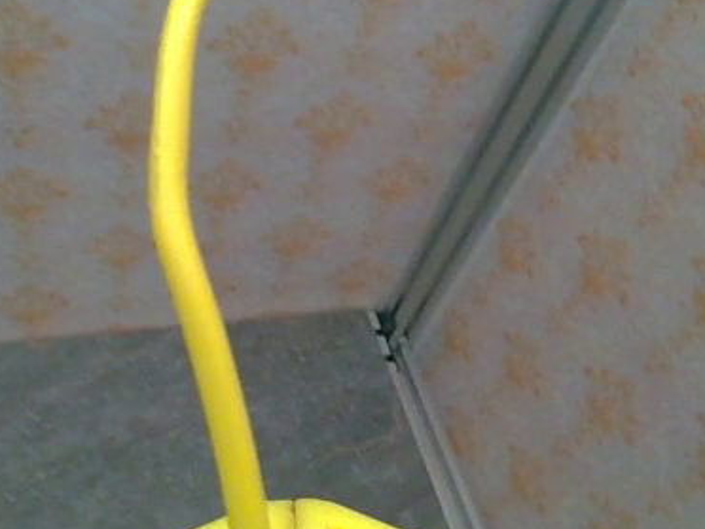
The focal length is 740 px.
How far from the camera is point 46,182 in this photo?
0.488 metres

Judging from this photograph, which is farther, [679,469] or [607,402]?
[607,402]

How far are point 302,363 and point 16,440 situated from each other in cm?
24.6

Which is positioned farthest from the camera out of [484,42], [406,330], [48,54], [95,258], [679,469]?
[406,330]

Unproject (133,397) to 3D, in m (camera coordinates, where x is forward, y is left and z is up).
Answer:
(0.594, 0.179, -0.108)

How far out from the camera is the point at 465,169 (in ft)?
1.989

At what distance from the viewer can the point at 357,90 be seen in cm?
51.4

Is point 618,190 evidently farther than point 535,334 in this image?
No

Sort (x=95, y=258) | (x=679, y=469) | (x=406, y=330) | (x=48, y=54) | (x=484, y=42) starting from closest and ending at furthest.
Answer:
(x=48, y=54)
(x=679, y=469)
(x=484, y=42)
(x=95, y=258)
(x=406, y=330)

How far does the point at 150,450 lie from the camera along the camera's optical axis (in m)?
0.571

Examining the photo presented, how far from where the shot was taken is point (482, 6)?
0.491m

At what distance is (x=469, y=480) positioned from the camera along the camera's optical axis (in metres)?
0.694

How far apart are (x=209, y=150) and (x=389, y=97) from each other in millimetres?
133

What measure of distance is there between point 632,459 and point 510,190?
0.217 m

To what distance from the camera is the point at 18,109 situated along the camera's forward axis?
1.428ft

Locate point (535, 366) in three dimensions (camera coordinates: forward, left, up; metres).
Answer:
(0.596, -0.143, -0.081)

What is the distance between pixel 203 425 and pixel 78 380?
10.9 centimetres

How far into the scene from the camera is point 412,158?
590 millimetres

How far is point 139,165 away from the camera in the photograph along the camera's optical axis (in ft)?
1.651

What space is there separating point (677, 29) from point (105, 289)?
0.448 meters

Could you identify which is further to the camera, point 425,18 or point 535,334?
point 535,334

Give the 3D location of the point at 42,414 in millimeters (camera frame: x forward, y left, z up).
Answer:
(563, 242, -117)

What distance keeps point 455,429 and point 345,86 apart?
35.9 centimetres
